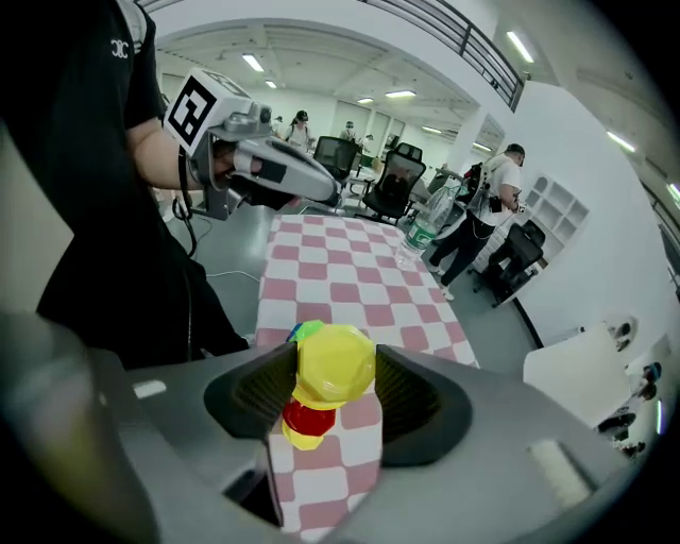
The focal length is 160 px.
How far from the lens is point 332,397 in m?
0.073

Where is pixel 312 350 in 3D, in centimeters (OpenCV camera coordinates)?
(-1.4, 4.8, 8.6)

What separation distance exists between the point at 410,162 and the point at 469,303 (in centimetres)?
172.9

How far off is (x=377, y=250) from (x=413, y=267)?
15.2cm

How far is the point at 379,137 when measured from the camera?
4.880 meters

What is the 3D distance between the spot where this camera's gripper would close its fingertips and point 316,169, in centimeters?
16.8

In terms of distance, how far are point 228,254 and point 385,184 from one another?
186.2 centimetres

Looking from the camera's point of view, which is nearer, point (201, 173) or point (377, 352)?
point (377, 352)

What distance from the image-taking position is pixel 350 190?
7.613ft

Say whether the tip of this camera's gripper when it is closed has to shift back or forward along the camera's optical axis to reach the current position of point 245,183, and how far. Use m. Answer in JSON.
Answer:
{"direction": "forward", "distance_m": 0.061}

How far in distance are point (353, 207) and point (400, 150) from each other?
100.7 cm

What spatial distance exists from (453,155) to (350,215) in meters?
1.943

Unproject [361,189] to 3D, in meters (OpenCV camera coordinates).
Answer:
(0.452, -1.409, 2.725)

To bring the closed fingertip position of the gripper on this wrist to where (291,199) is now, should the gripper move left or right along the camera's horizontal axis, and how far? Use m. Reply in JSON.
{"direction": "left", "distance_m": 0.052}

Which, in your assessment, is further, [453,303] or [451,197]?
[453,303]

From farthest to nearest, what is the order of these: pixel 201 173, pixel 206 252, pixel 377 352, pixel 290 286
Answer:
pixel 206 252, pixel 290 286, pixel 201 173, pixel 377 352

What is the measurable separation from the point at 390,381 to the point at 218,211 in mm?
240

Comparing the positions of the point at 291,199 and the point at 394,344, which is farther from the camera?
the point at 394,344

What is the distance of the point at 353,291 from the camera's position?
17.16 inches

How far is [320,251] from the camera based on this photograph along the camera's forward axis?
0.516 metres

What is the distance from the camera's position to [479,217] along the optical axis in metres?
1.047

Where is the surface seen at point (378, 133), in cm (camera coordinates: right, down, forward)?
(153.7, -491.4, 478.1)

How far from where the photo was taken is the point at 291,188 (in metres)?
0.147

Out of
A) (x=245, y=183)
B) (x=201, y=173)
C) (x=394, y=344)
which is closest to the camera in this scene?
(x=201, y=173)

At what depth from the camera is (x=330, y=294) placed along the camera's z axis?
415 mm

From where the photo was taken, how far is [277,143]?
160mm

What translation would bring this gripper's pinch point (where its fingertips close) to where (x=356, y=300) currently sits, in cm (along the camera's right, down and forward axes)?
(5.9, 3.5, 31.4)
